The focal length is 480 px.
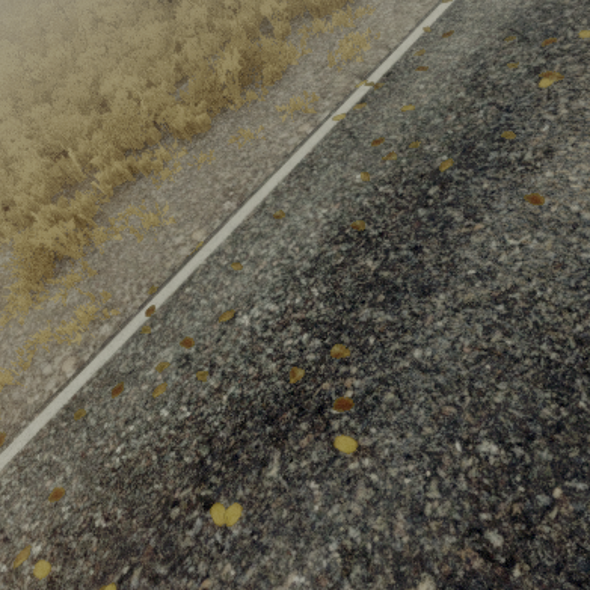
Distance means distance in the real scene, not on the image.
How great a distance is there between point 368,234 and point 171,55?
5.89 meters

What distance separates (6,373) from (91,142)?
3.87 m

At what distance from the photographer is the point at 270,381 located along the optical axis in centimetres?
389

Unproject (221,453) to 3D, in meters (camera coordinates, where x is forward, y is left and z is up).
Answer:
(3.64, 0.57, -1.16)

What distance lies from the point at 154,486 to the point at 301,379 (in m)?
1.36

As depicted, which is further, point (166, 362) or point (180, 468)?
point (166, 362)

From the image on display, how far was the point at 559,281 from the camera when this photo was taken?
3.75 meters

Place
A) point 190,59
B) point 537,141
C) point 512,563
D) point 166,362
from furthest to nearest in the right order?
point 190,59 → point 537,141 → point 166,362 → point 512,563

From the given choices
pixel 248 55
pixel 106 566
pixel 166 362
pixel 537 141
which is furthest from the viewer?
pixel 248 55

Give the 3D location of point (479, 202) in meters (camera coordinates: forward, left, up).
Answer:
(4.36, -1.53, 0.81)

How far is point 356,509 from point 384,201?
107 inches

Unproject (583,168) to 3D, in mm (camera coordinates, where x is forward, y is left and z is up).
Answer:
(4280, -2310, 1063)

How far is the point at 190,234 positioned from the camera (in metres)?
5.48

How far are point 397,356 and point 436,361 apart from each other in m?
0.26

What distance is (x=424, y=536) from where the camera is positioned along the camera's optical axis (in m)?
3.04

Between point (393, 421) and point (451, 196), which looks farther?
point (451, 196)

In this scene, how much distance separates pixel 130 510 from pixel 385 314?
2430mm

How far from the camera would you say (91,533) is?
354cm

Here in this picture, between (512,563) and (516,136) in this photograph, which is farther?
(516,136)

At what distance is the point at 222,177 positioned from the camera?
5978 mm

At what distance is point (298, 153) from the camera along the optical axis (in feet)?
18.4

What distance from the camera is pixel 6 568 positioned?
140 inches

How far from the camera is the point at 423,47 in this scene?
240 inches
